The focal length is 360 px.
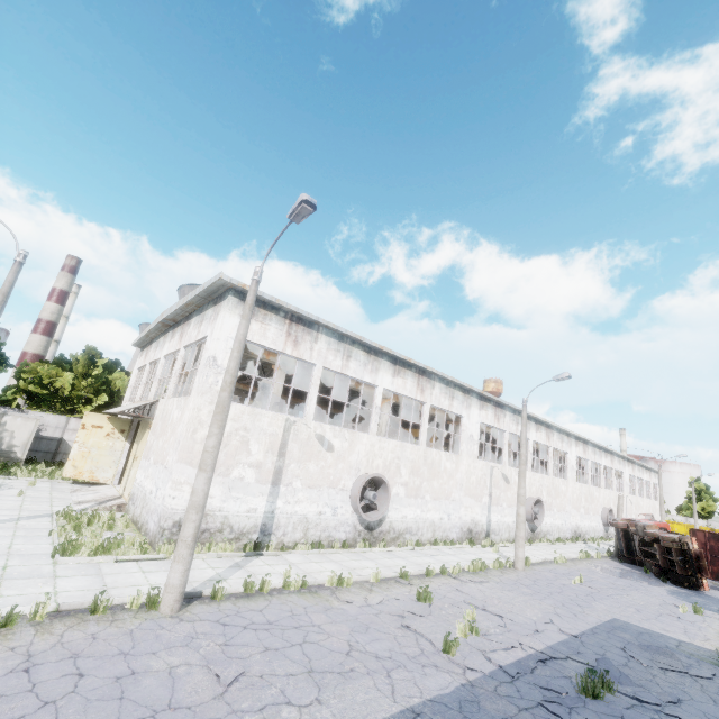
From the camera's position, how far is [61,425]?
1116 inches

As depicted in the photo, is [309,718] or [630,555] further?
[630,555]

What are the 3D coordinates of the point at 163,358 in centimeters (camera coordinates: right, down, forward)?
(-1144, -3, 2098)

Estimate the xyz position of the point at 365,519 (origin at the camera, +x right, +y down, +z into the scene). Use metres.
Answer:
(0.31, 7.97, 17.89)

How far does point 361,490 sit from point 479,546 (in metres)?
10.9

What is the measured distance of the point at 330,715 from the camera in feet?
19.1

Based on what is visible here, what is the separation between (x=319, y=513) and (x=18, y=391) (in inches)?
1330

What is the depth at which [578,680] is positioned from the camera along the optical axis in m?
8.23

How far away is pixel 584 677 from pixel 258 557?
33.6 ft

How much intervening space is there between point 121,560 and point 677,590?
27.0 meters

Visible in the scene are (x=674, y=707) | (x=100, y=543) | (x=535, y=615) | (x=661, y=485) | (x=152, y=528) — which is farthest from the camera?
(x=661, y=485)

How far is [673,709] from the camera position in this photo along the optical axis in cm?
766

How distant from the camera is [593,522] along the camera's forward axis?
37469 mm

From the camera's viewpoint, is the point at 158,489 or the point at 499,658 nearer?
the point at 499,658

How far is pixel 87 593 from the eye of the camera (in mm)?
8484

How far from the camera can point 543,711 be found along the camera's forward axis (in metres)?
6.83

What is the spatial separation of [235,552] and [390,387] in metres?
10.8

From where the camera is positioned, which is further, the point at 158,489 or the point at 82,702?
the point at 158,489

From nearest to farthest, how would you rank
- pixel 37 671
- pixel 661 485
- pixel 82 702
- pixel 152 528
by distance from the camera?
pixel 82 702 < pixel 37 671 < pixel 152 528 < pixel 661 485

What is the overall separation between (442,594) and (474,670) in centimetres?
489

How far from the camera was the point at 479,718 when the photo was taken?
6.33m

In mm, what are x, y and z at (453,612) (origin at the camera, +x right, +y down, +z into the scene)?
(2852, 7702, 10930)

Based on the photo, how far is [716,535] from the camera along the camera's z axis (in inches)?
987
